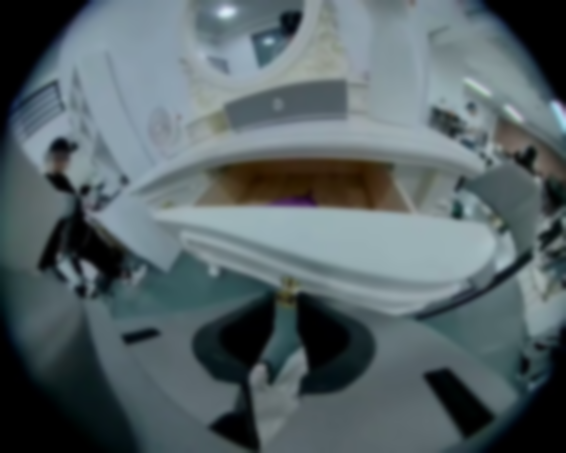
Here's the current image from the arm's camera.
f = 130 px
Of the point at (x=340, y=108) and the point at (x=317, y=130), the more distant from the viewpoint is the point at (x=340, y=108).
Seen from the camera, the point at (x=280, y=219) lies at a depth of 10 cm.
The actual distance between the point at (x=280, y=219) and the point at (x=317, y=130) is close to 12 cm.
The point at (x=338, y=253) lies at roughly 9 cm from the camera.
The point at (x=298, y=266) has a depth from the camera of 10 cm.
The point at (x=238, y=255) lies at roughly 12 cm from the camera.
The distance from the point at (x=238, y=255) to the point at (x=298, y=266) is 6 cm.
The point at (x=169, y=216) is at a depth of 14 cm.
